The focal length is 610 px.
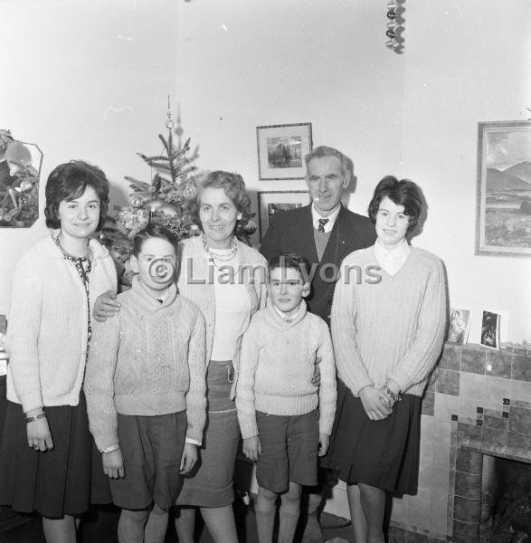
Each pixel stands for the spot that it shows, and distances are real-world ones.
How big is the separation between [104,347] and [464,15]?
2.08 meters

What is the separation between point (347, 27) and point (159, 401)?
7.23 ft

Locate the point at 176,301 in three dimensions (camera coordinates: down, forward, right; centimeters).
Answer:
(11, 226, -33)

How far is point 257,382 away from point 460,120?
4.85ft

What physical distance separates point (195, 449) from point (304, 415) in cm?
45

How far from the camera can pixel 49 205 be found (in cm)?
220

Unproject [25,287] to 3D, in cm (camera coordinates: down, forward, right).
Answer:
(5, 207, -82)

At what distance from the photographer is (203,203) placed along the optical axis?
2.38 meters

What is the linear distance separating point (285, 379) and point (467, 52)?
1642mm

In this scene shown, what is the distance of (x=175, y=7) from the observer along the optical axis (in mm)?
3910

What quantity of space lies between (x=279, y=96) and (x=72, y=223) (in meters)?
1.79

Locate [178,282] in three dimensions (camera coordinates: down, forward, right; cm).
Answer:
(4, 236, -34)

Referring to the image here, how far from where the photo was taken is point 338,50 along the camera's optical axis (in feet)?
10.7

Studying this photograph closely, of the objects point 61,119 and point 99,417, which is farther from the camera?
point 61,119

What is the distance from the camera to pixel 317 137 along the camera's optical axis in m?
3.38

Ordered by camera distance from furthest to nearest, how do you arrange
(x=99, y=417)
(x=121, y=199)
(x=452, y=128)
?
(x=121, y=199), (x=452, y=128), (x=99, y=417)

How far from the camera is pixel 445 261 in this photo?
283 centimetres

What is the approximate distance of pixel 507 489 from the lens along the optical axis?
2.74 meters

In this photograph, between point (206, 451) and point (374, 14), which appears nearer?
point (206, 451)

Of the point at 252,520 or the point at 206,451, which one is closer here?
the point at 206,451

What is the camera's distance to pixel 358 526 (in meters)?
2.54

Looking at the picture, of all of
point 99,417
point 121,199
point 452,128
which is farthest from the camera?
point 121,199

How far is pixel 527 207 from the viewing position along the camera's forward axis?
8.59 feet
